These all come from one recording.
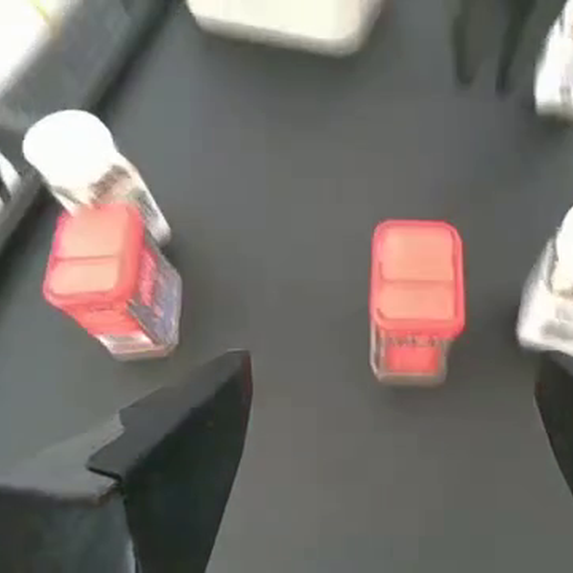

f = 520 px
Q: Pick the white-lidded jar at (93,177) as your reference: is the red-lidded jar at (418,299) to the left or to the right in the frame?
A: right
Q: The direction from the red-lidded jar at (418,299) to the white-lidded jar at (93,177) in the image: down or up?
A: up
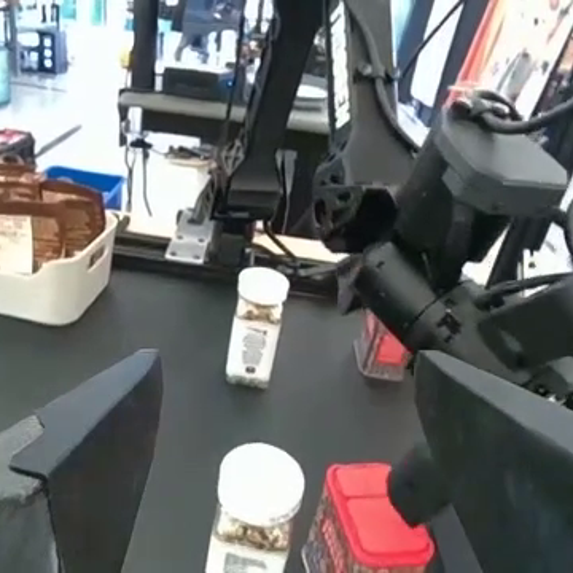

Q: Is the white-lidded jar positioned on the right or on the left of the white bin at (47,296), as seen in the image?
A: right
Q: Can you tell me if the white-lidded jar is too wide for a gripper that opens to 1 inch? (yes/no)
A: yes
